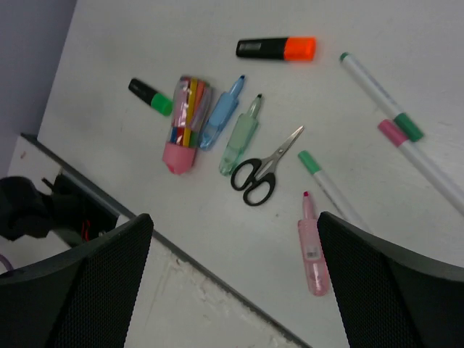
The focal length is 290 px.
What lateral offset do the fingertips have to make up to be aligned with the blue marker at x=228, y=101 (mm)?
12 left
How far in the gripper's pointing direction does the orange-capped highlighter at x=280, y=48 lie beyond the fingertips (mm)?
254
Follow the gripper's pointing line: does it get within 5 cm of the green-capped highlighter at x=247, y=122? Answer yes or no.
No.
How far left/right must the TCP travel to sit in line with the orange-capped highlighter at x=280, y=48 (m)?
0.053 right
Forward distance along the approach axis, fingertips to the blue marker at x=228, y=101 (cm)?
23.8
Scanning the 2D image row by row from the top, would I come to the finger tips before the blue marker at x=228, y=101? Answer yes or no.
No.
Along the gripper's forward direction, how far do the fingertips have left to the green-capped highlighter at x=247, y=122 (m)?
0.204
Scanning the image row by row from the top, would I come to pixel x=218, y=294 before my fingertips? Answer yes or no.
No.
